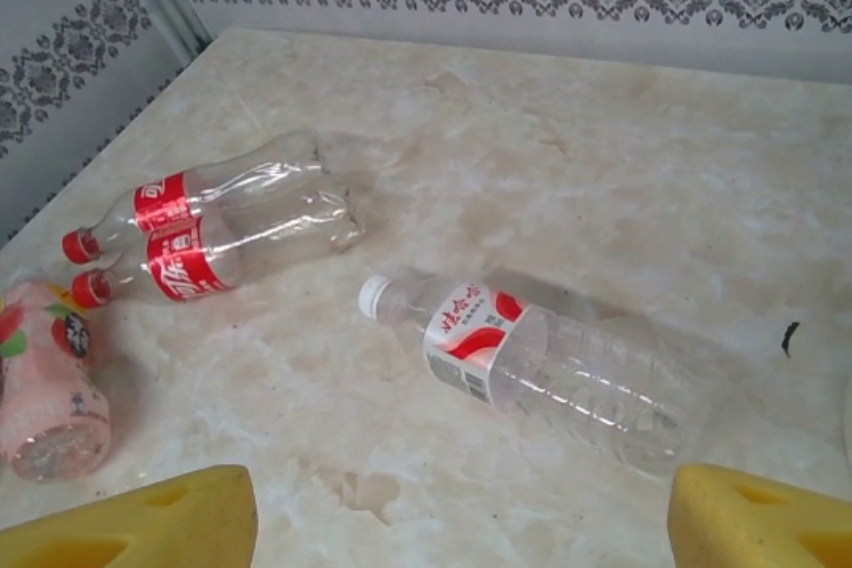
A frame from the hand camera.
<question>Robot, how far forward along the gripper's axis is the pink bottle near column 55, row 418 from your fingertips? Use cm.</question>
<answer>24.9 cm.</answer>
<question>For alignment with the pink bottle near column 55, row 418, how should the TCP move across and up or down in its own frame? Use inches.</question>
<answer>10.2 in left, then 7.7 in down.</answer>
